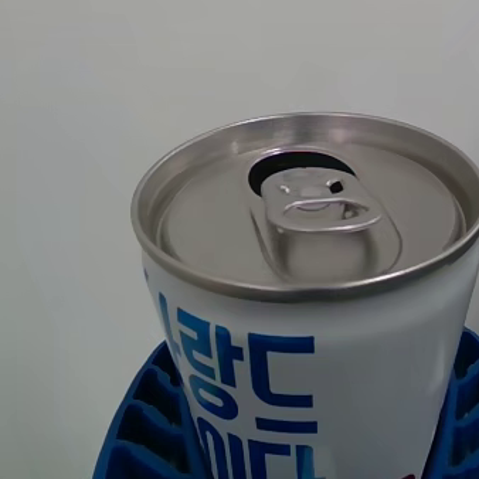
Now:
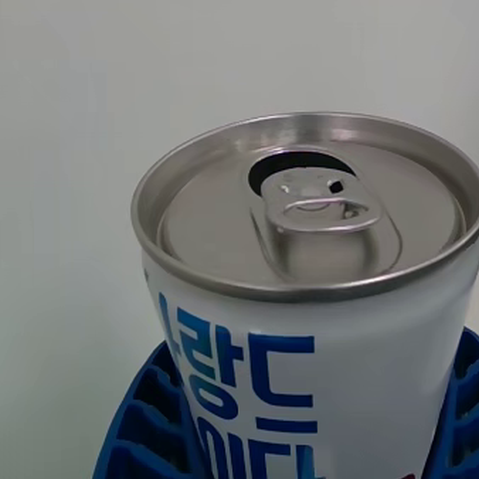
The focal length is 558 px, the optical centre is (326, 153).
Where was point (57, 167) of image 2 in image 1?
[107, 300]
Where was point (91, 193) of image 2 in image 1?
[128, 320]
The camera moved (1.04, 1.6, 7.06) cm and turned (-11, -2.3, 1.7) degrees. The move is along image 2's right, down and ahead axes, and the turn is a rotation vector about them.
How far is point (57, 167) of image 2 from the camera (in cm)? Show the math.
Same point in image 1: (107, 300)
Lens distortion: small
Corrected for the turn = (107, 300) rotated by (11, 2.3, -1.7) degrees = (142, 194)
Parallax in x = 142 − 57 = 85 px
Pixels from centre = 142 − 326 = -184 px
Depth = (focal length × move right − pixels from centre × move ahead) / parallax = (558 × 1.04 − (-184) × 7.06) / 85 = (580.32 − (-1299.04)) / 85 = 1879.36 / 85 = 22.1 cm
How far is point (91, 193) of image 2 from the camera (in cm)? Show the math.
Same point in image 1: (128, 320)
Lens distortion: small
Corrected for the turn = (128, 320) rotated by (11, 2.3, -1.7) degrees = (163, 212)
Parallax in x = 163 − 91 = 72 px
Pixels from centre = 163 − 326 = -163 px
Depth = (focal length × move right − pixels from centre × move ahead) / parallax = (558 × 1.04 − (-163) × 7.06) / 72 = (580.32 − (-1150.78)) / 72 = 1731.1 / 72 = 24.0 cm
